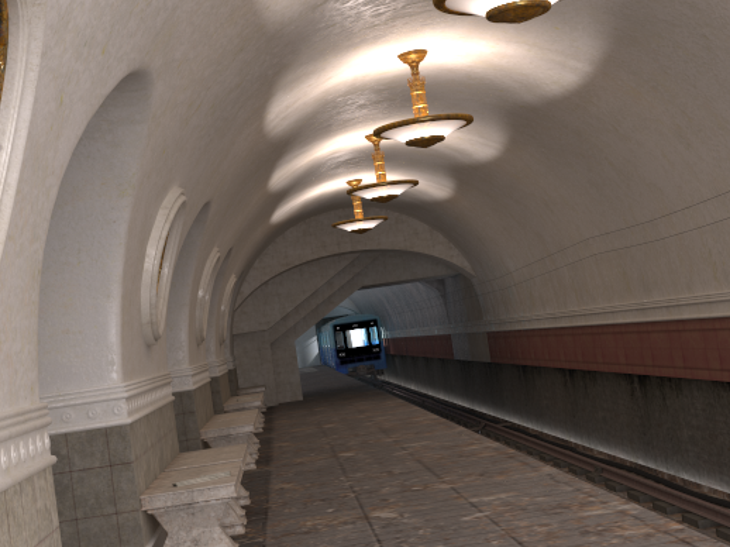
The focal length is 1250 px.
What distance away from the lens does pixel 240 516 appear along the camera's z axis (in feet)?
31.7

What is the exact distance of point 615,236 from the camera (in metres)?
15.9

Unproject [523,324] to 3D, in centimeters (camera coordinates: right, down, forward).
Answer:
(295, 96, 2334)

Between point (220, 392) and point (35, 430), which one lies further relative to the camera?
point (220, 392)

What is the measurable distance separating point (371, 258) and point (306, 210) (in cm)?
401

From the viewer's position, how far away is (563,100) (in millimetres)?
13455

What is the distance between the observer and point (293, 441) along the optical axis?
17.0 meters

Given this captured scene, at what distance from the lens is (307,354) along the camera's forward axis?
64.4 metres

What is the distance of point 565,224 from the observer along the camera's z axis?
17.9 m

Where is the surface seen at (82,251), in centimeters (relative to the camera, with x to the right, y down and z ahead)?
(-177, -14, 780)

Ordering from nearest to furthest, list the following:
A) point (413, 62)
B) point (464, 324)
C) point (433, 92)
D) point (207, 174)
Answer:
point (207, 174)
point (413, 62)
point (433, 92)
point (464, 324)

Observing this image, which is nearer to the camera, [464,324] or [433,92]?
[433,92]

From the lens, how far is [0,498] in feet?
13.9

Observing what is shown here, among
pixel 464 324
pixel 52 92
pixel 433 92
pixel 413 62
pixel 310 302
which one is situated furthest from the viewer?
pixel 464 324

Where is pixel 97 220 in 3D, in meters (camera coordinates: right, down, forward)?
(-1.65, -0.33, 7.72)

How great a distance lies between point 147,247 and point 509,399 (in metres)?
18.4

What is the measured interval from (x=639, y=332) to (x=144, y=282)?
8.71m

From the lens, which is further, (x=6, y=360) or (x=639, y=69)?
(x=639, y=69)

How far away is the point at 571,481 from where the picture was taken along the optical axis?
950 centimetres

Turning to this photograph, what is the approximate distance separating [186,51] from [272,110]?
4750mm

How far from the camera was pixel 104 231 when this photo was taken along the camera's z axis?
306 inches

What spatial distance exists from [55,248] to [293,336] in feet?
69.7

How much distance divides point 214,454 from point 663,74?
16.9ft
